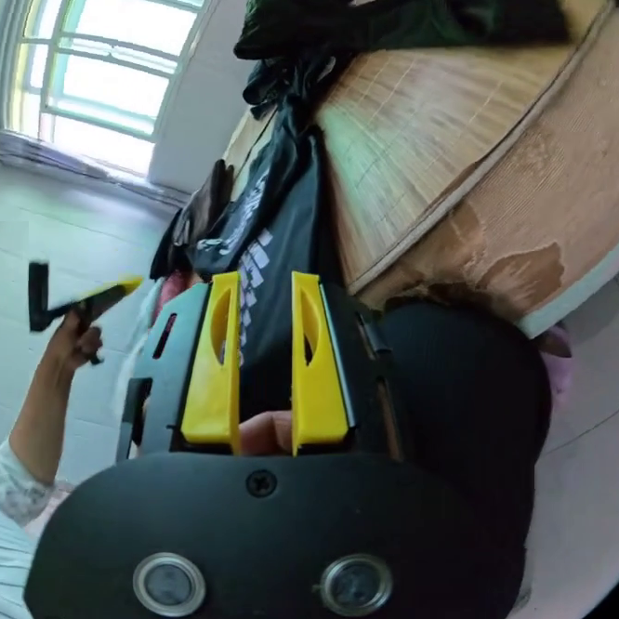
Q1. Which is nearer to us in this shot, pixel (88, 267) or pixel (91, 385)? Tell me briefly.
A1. Pixel (91, 385) sits closer.

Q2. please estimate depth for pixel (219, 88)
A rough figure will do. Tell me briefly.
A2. Somewhere near 1.6 meters.

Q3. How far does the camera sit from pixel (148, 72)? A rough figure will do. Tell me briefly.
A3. Depth: 1.3 meters.

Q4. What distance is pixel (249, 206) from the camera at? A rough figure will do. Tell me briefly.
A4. About 0.5 meters.

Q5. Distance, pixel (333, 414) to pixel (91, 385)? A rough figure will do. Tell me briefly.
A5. approx 2.0 meters

